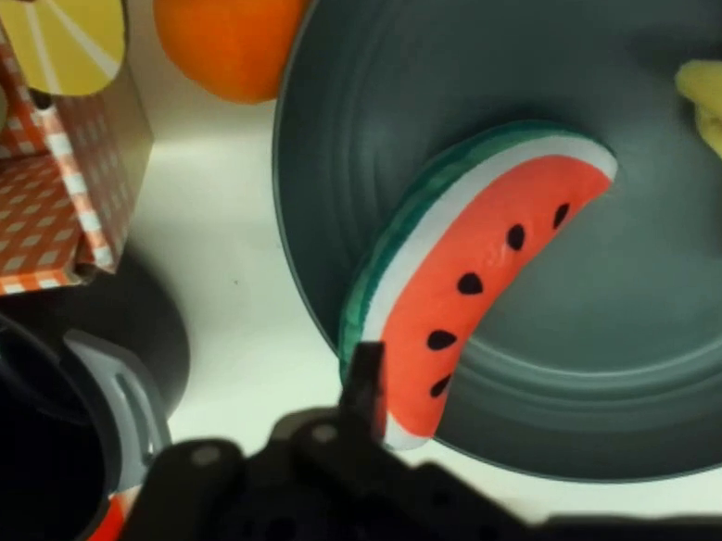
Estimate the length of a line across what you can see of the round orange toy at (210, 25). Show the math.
True size ≈ 4.6 cm
Edge pixels: (156, 25), (299, 25)
Size in pixels = 299 - 156 = 143 px
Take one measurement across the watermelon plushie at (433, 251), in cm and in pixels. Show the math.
True size ≈ 4.6 cm
Edge pixels: (392, 222), (498, 297)
Size in pixels = sqrt((498 - 392)^2 + (297 - 222)^2) = 130 px
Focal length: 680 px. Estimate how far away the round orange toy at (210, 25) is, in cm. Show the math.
Depth = focal length * true size / size in pixels = 680 * 4.6 / 143 = 21.9 cm
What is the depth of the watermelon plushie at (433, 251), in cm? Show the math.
Depth = focal length * true size / size in pixels = 680 * 4.6 / 130 = 24.1 cm
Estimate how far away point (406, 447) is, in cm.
25.7
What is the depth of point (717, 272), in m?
0.285
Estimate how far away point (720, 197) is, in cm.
27.2
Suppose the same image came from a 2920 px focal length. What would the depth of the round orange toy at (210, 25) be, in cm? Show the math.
Depth = focal length * true size / size in pixels = 2920 * 4.6 / 143 = 93.9 cm
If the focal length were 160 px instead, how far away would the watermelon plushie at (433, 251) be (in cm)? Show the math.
Depth = focal length * true size / size in pixels = 160 * 4.6 / 130 = 5.7 cm
